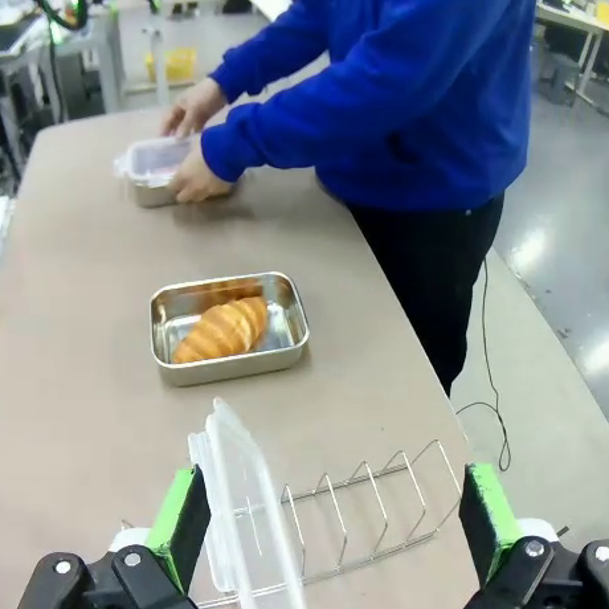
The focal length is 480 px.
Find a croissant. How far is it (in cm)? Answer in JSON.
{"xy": [229, 328], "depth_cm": 57.3}
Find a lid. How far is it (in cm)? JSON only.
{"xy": [253, 491], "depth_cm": 48.4}
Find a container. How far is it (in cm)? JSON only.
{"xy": [176, 306], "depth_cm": 61.0}
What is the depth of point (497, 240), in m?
2.18
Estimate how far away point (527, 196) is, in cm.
246.0
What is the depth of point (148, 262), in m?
0.69
